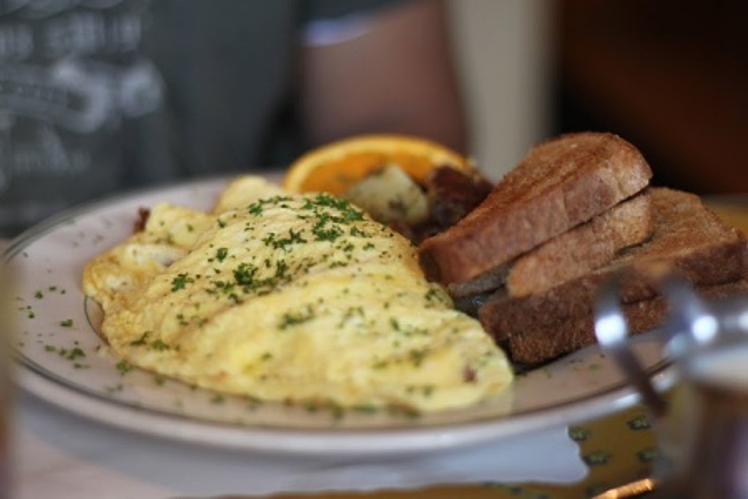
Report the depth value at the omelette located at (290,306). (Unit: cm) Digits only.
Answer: 61.6
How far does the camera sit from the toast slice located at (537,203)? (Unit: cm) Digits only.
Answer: 64.6
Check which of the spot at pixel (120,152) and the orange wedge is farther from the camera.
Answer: spot at pixel (120,152)
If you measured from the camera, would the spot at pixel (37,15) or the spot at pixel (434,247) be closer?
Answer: spot at pixel (434,247)
